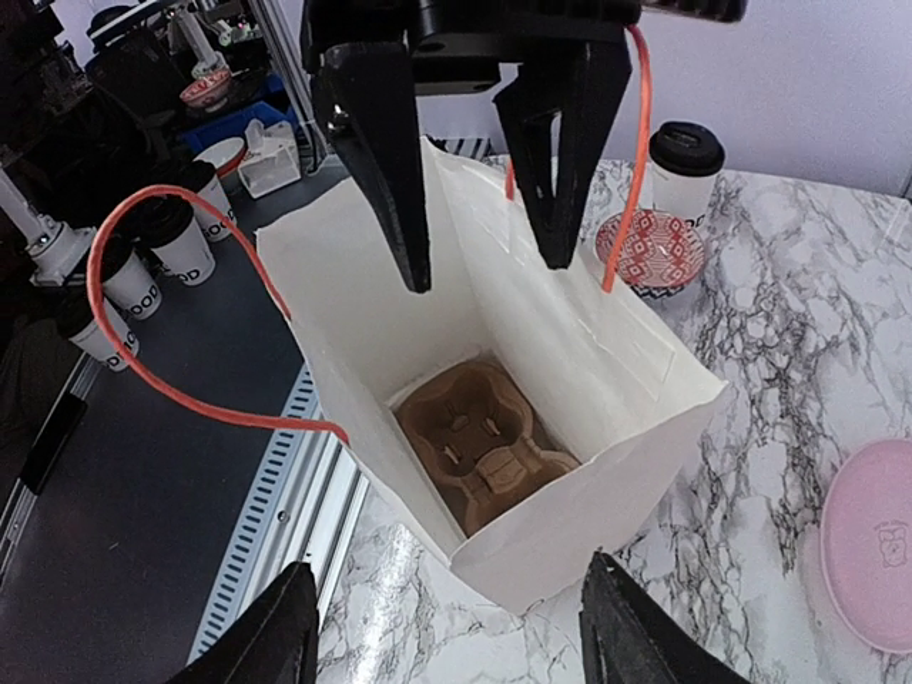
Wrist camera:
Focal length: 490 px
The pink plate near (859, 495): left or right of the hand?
right
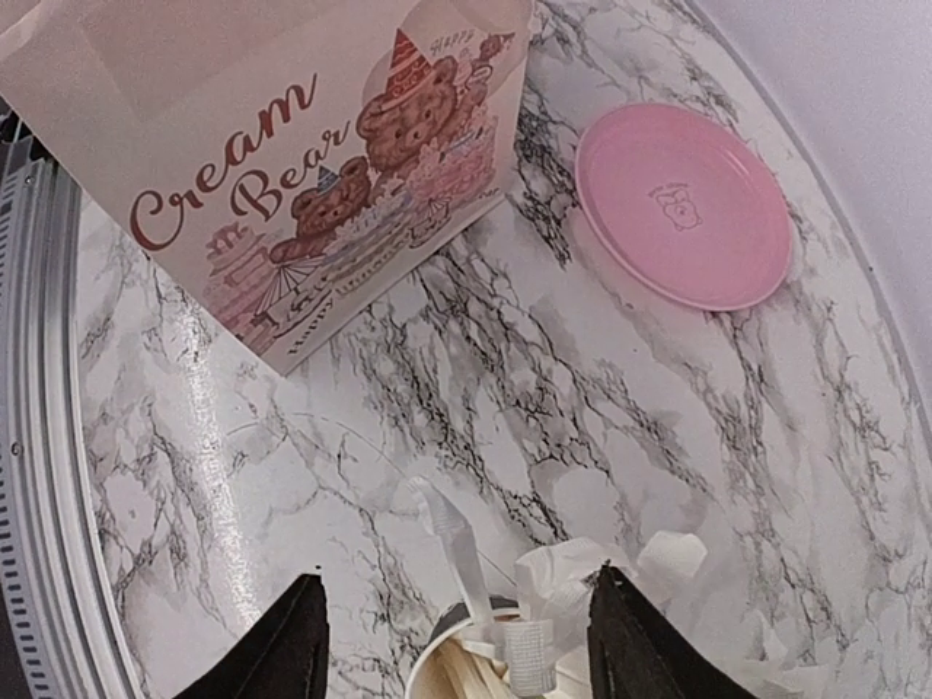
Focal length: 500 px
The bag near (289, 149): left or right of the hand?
left
